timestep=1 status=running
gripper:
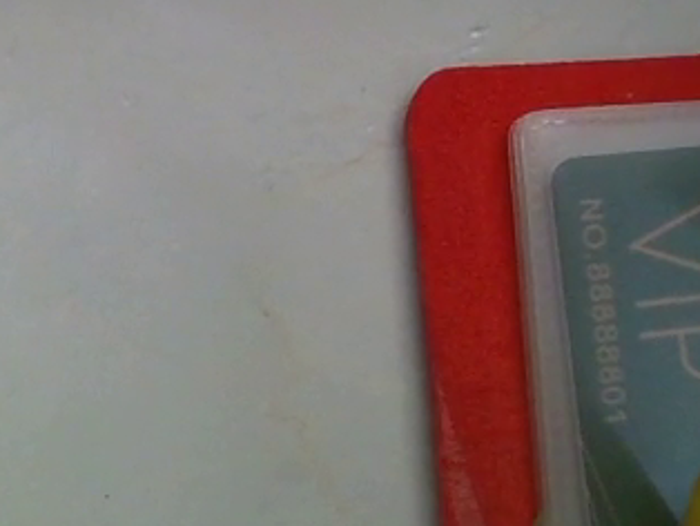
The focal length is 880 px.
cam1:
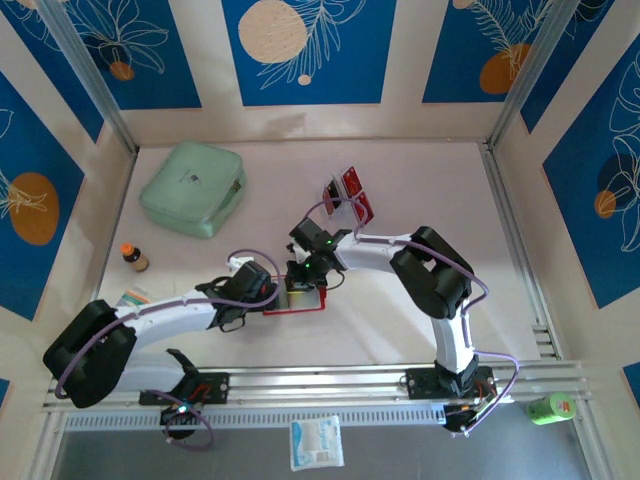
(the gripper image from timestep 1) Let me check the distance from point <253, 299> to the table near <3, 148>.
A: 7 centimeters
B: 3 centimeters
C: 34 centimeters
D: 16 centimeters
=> B
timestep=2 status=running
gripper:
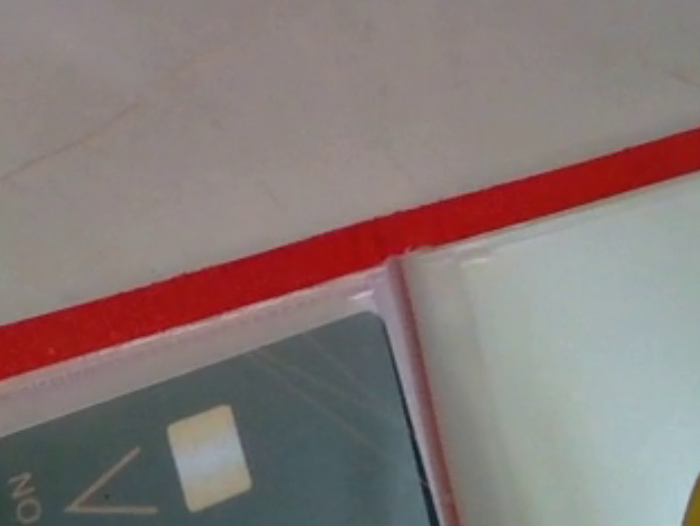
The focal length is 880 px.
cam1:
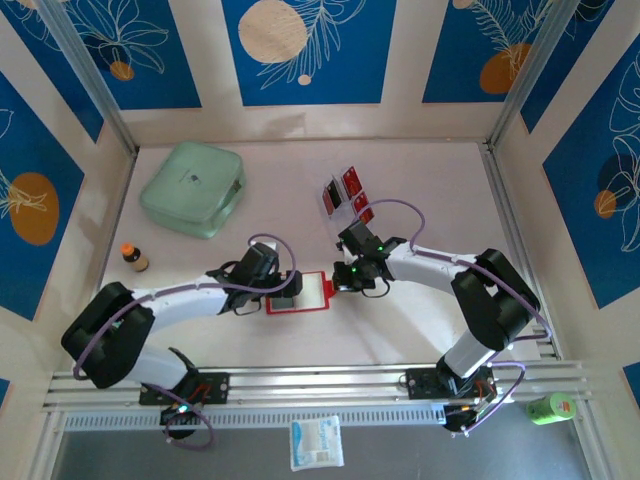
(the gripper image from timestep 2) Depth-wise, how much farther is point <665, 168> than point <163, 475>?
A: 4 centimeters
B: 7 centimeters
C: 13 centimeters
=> A
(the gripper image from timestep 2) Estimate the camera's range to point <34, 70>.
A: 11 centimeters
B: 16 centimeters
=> A
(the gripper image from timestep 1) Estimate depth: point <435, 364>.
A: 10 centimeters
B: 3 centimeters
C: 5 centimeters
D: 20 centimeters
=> A
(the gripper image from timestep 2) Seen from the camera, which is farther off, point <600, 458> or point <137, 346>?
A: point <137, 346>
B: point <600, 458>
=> B
